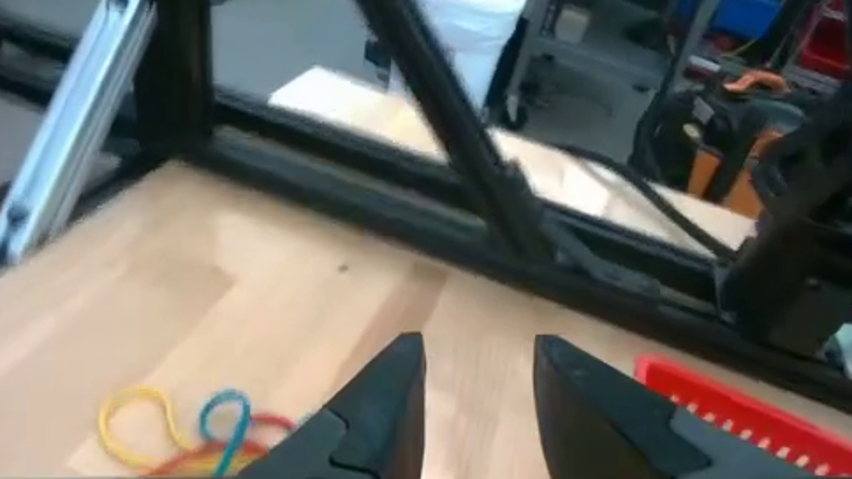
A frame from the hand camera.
Fingertips to the red basket at [734, 412]: how far (cm)? Reply in plain English.
=> Around 15.2cm, I'd say.
